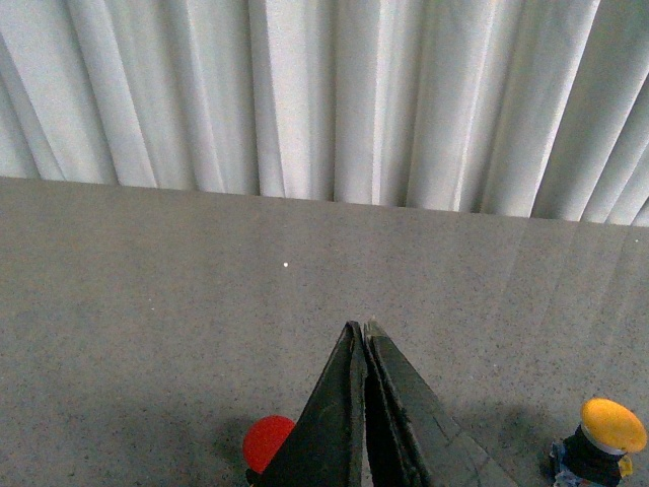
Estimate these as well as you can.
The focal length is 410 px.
Question: Kindly provide the distance between pixel [567, 319] and pixel [103, 292]. Report lengths in mm. Leave out the unit.
Answer: 554

Question: Can you tell how far pixel [111, 340] is from the camera, in mm? Leave out the unit.
Answer: 428

Question: Where in the image can you see the red domed button?
Answer: [267, 440]

